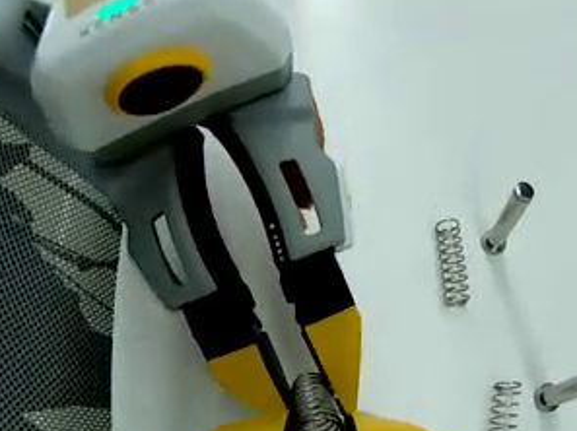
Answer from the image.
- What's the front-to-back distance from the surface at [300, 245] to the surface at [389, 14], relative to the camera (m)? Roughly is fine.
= 0.24
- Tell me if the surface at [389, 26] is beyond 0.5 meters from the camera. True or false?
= False.
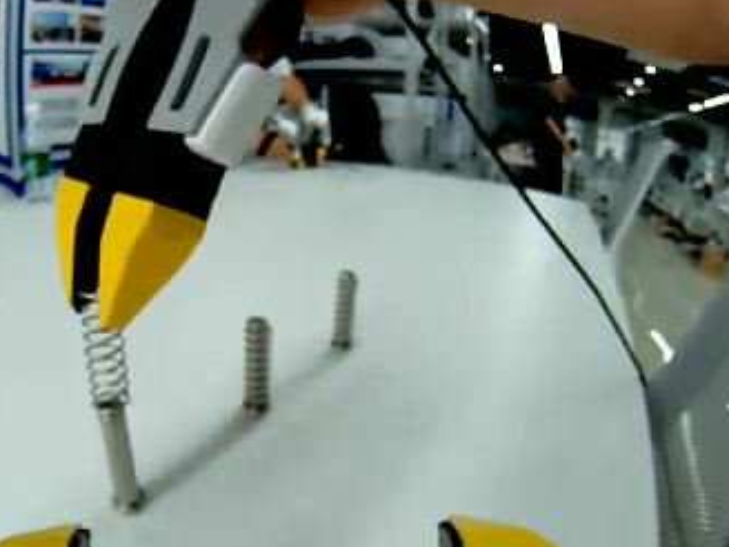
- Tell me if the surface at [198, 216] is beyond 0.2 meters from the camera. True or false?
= False.
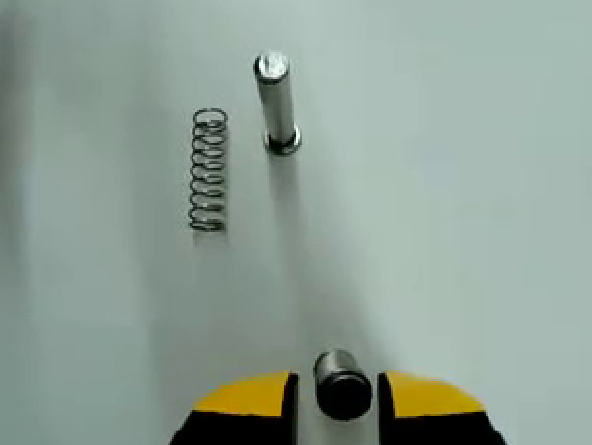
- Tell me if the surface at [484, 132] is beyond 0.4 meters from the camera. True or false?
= False.
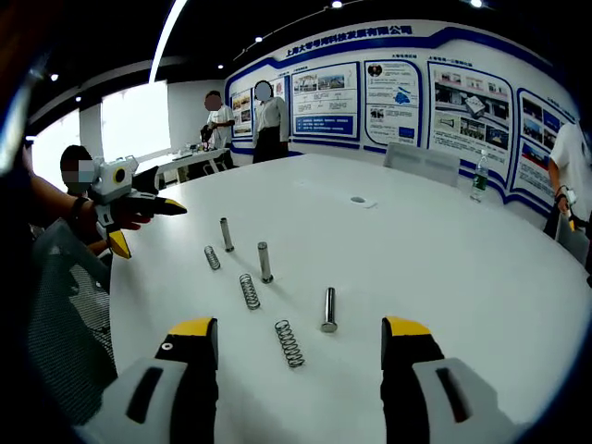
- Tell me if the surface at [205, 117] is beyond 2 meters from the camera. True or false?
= True.
